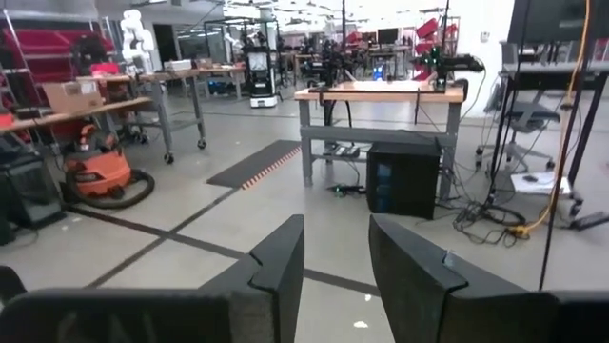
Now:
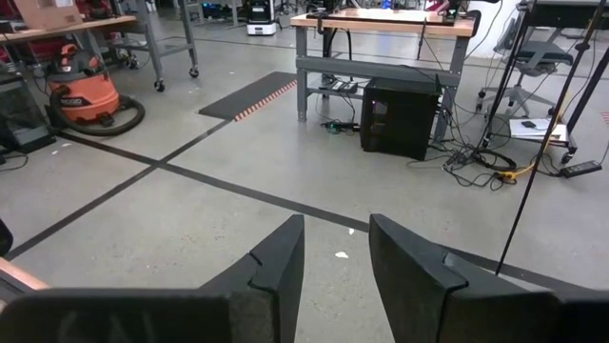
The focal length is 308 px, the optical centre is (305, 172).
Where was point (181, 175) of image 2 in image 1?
[190, 246]
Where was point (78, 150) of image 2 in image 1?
[88, 224]
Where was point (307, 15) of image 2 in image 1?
[309, 90]
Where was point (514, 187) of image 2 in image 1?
[528, 242]
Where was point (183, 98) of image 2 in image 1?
[191, 169]
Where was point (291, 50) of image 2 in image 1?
[293, 119]
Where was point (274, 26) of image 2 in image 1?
[275, 98]
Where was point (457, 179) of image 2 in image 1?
[468, 237]
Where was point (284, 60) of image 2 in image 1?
[286, 129]
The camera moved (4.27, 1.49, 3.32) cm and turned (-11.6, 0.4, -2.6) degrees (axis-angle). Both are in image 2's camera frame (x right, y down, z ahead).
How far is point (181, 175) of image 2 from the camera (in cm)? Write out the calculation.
Match in image 1: (190, 246)
Lens distortion: small
With the camera's turn undone = (190, 246) rotated by (11.6, -0.4, 2.6) degrees = (189, 177)
Shift in x = 189 - 181 = 8 px, too small to triangulate
Depth by eye ~ 201.9 cm
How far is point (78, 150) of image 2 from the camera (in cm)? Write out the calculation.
Match in image 1: (88, 224)
Lens distortion: small
With the camera's turn undone = (88, 224) rotated by (11.6, -0.4, 2.6) degrees = (86, 151)
Shift in x = 86 - 78 = 8 px, too small to triangulate
Depth by eye ~ 231.9 cm
